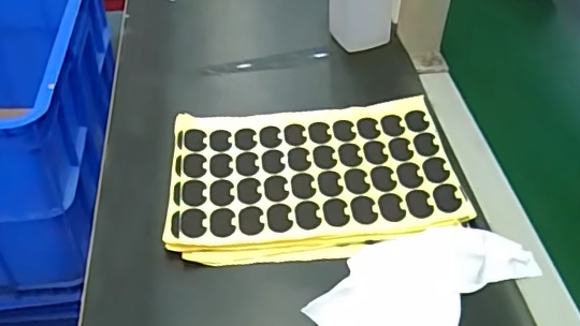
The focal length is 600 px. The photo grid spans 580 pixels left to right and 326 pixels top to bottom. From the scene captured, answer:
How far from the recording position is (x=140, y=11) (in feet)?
2.378

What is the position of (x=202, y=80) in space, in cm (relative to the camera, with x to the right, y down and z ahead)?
(-8.9, -8.4, 62.0)

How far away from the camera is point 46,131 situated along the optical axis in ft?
2.335

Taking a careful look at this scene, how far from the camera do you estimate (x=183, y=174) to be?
19.51 inches

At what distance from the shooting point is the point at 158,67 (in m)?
0.635

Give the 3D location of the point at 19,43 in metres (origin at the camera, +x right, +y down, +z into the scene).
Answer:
(-0.484, -0.214, 1.099)

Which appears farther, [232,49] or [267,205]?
[232,49]

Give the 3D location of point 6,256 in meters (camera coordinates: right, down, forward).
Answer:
(-0.385, 0.129, 0.825)

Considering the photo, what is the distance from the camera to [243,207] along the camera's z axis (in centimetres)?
47.3

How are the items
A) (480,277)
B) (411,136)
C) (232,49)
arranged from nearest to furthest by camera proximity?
(480,277) < (411,136) < (232,49)

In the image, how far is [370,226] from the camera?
0.452 meters

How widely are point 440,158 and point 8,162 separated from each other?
50.6 cm

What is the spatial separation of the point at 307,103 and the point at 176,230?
0.186 m

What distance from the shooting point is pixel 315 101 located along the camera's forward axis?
0.567 meters

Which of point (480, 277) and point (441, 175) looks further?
point (441, 175)

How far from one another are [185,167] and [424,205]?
0.200 m

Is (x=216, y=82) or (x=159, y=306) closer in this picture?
(x=159, y=306)

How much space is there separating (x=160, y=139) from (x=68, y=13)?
393mm

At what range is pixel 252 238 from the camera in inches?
17.63

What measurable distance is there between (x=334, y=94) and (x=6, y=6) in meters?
0.745

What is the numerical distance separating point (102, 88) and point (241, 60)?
0.484 metres

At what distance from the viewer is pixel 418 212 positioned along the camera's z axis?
0.462 m

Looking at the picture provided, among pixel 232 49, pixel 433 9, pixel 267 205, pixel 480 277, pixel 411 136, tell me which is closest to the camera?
pixel 480 277
